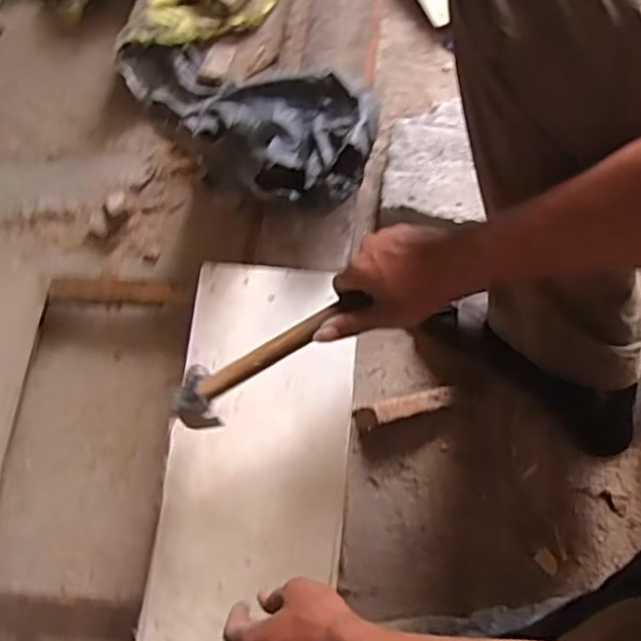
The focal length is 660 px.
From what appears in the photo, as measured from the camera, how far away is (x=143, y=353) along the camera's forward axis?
76.3cm

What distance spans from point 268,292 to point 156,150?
0.242 metres

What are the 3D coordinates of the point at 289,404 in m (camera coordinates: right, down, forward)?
(-0.028, 0.080, 0.677)

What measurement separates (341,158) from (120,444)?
1.231 feet

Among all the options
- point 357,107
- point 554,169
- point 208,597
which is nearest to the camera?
point 554,169

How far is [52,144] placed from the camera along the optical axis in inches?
32.12

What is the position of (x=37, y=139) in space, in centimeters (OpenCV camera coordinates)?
(-34.7, -22.8, 82.0)

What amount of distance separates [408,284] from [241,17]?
0.510 m

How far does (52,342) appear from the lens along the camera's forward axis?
0.766 metres

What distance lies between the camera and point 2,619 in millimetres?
677

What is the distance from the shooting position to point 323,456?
0.649m

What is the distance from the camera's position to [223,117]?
676mm

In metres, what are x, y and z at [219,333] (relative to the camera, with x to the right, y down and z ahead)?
(-0.101, 0.009, 0.697)

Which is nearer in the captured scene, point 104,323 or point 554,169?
point 554,169

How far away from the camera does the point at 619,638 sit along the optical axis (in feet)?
1.593

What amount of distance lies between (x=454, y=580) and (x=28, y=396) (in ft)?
1.606

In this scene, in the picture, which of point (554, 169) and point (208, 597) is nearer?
point (554, 169)

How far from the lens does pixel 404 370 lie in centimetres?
72.6

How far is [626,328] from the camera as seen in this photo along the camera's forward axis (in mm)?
544

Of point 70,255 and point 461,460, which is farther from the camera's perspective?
point 70,255

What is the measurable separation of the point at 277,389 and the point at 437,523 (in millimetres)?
209

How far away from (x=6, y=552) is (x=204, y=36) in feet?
2.027

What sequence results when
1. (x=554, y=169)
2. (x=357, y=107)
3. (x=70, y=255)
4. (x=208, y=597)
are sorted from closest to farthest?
(x=554, y=169)
(x=208, y=597)
(x=357, y=107)
(x=70, y=255)
